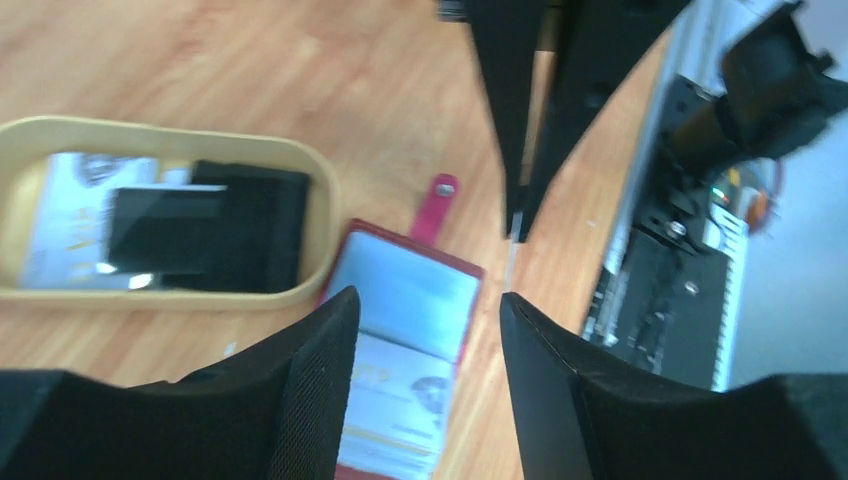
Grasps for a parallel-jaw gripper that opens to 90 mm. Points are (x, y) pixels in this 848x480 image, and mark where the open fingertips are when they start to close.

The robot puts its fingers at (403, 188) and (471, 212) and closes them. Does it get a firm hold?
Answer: Yes

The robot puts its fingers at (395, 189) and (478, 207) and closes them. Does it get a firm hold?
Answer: Yes

